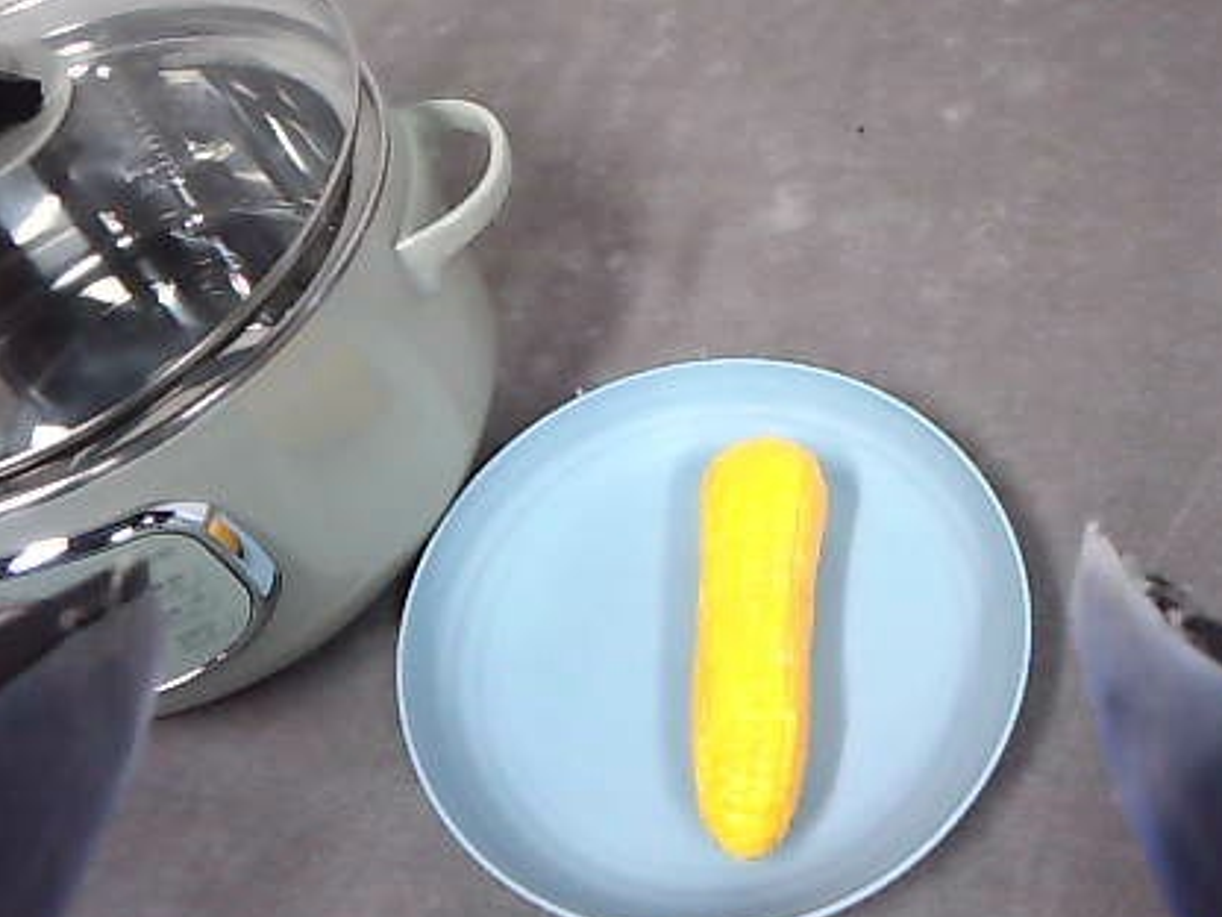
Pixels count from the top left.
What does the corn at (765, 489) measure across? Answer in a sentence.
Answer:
The true width of the corn at (765, 489) is 3.3 cm.
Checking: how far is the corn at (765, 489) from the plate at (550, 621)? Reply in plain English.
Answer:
Straight-line distance, the corn at (765, 489) to the plate at (550, 621): 8.9 cm.
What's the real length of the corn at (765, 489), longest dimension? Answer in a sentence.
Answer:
Physically, the corn at (765, 489) is about 12.9 cm in length.
